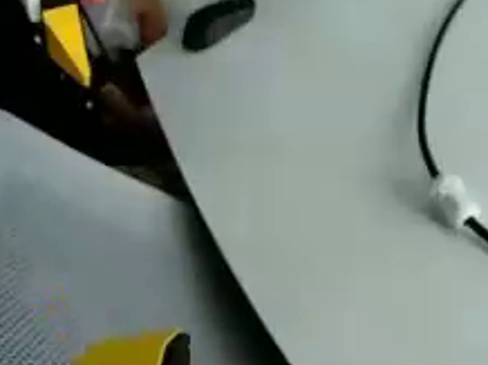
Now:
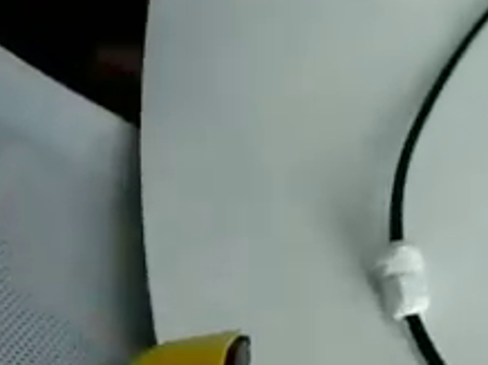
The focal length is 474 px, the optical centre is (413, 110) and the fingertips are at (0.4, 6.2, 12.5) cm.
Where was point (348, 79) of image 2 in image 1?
[349, 109]
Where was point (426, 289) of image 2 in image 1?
[471, 199]
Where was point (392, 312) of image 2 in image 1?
[453, 222]
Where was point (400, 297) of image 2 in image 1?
[457, 209]
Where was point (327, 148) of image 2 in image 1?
[353, 152]
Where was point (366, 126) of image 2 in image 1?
[377, 130]
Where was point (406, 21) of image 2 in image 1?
[379, 52]
